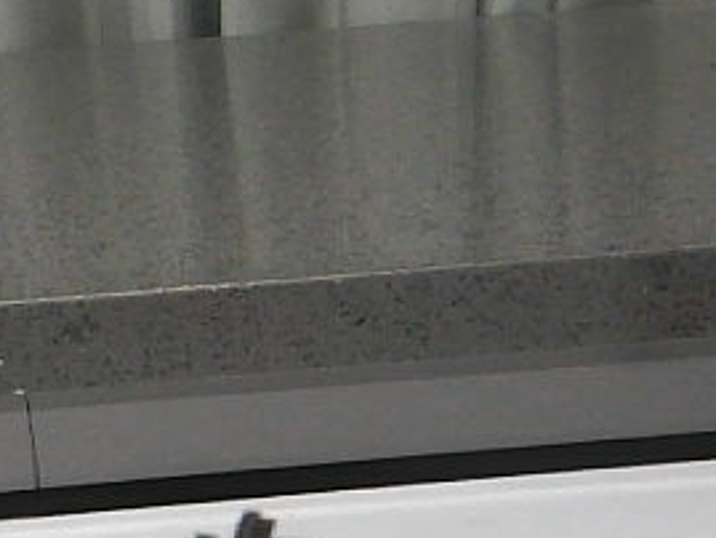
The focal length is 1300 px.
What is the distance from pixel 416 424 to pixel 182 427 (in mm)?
98

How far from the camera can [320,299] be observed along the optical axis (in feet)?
1.682

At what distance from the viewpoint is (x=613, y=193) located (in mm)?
608

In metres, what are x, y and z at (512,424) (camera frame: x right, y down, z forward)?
(0.064, 0.065, 0.554)

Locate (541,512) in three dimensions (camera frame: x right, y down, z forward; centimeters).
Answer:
(7.2, 9.7, 52.5)

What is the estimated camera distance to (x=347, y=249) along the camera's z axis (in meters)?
0.543

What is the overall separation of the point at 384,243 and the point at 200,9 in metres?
0.617

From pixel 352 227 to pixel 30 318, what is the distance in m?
0.149

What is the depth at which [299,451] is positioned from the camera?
21.56 inches

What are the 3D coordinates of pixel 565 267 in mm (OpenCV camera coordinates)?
(80, 0, 523)

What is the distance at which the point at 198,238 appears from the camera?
0.568 meters

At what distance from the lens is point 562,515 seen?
523 mm

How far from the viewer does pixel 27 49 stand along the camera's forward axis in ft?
3.532

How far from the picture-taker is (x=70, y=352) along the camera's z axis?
50.5 centimetres

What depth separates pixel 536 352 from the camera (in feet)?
1.751

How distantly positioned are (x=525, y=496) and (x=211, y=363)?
0.139 m
